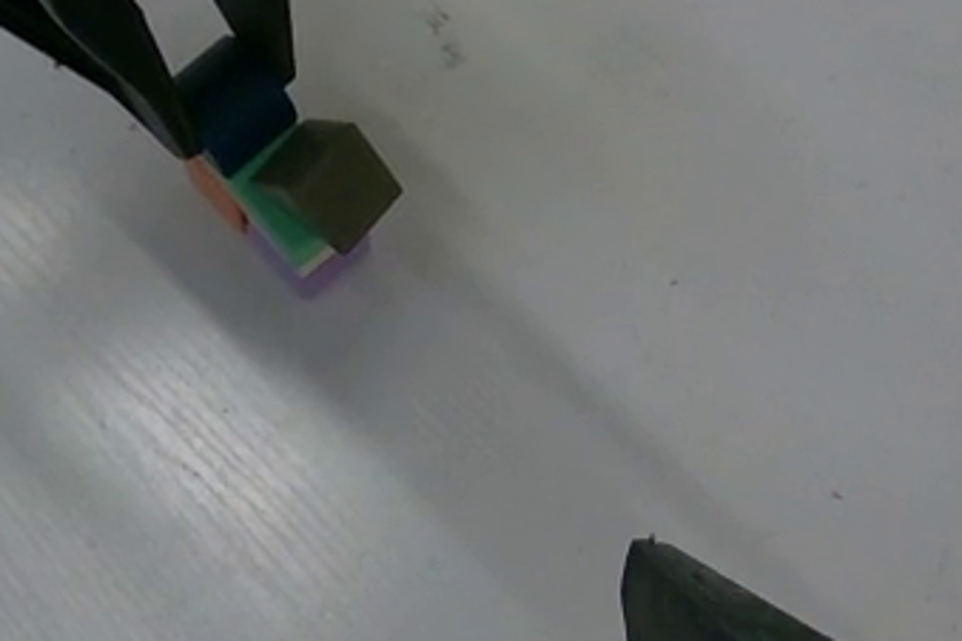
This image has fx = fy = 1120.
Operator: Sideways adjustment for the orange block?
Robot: 1.6 inches to the left
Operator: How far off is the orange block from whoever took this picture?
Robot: approx. 14.3 inches
